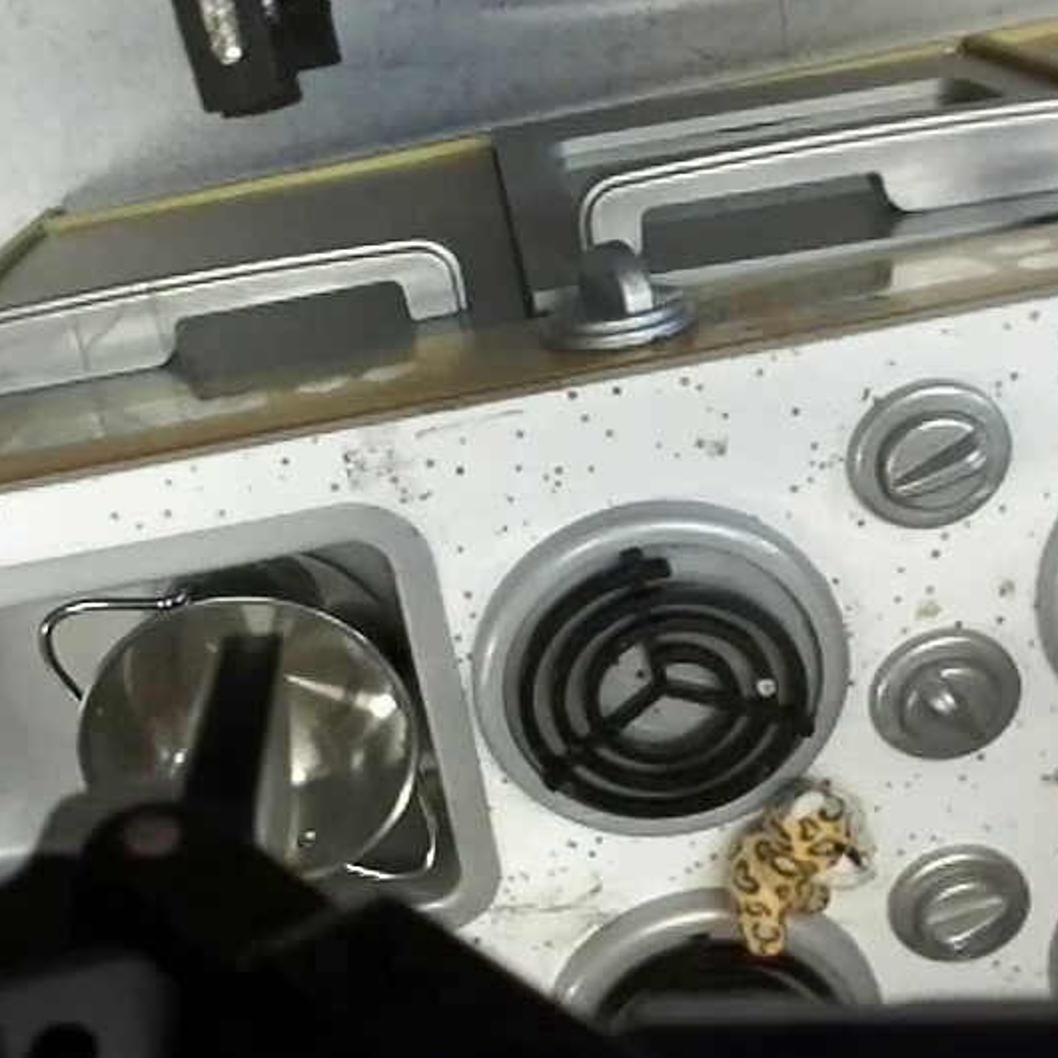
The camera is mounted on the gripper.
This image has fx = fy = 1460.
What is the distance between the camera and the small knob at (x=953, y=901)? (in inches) 22 in
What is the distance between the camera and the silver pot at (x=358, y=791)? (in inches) 5 in
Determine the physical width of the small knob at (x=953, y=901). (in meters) 0.05 m
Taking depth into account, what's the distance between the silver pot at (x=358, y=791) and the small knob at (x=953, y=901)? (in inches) 19 in
